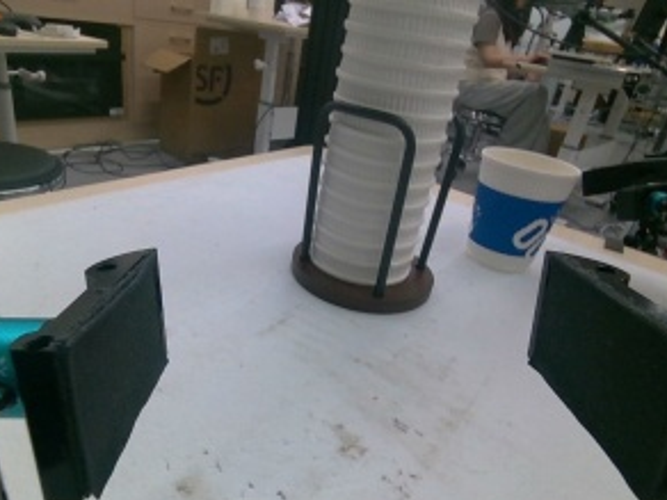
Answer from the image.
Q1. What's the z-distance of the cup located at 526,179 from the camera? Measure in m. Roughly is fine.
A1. 0.39 metres

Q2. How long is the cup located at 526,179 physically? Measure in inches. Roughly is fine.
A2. 4 inches

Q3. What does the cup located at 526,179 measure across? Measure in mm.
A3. 63 millimetres

